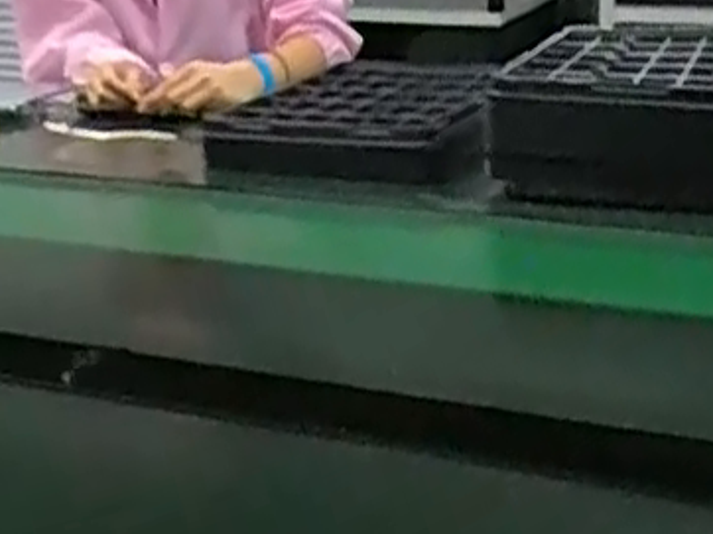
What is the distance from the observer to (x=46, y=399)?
726 millimetres

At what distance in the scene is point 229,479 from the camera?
674 millimetres

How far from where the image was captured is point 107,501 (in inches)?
27.40

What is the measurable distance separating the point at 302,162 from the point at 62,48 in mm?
863

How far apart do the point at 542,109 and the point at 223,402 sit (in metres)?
0.440

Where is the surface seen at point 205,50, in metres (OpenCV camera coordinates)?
(-0.212, -0.306, 1.701)

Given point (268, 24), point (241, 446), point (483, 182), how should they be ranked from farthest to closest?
point (268, 24), point (483, 182), point (241, 446)

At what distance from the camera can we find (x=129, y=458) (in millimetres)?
701

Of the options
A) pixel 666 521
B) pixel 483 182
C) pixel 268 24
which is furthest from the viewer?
pixel 268 24

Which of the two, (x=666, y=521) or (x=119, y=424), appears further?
(x=119, y=424)

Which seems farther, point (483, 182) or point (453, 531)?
point (483, 182)

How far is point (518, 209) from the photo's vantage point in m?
0.996

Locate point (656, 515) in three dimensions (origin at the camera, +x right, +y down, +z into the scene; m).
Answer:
(0.147, 0.121, 0.567)

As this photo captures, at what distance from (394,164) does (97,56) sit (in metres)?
0.612

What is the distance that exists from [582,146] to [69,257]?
1.461 ft

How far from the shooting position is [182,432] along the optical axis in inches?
27.58

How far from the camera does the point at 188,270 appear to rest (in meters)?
0.950

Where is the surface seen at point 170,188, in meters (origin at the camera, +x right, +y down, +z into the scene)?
(-0.174, -0.074, 1.128)

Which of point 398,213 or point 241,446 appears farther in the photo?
point 398,213

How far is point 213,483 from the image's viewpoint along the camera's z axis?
67.5cm

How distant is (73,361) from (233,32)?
1.015 m

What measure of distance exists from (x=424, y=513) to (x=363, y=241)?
0.440m

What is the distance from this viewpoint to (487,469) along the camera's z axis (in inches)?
23.57
